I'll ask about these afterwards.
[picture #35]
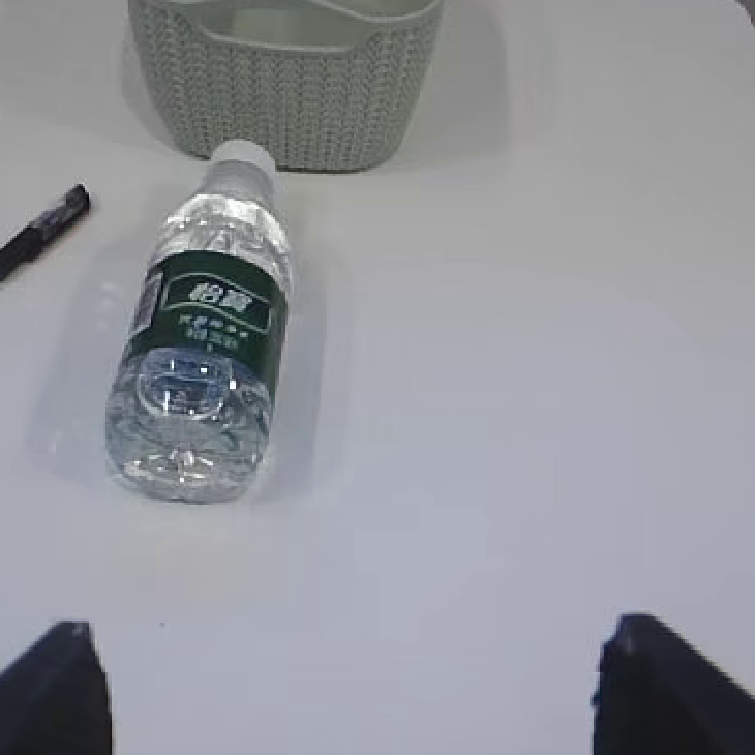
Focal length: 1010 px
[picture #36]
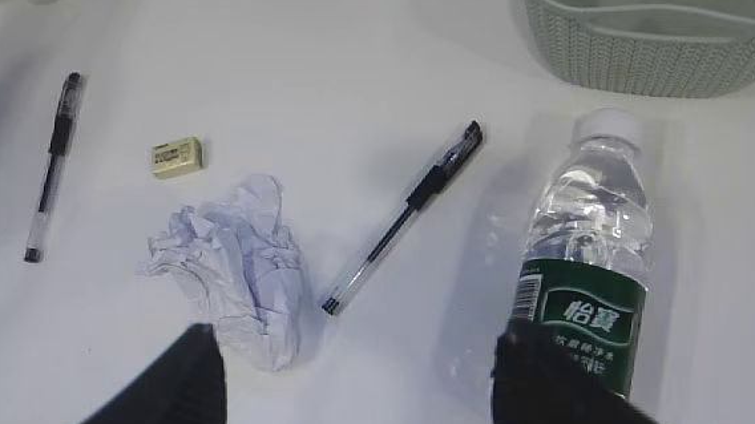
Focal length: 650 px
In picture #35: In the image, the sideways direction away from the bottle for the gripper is right.
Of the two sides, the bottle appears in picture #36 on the right.
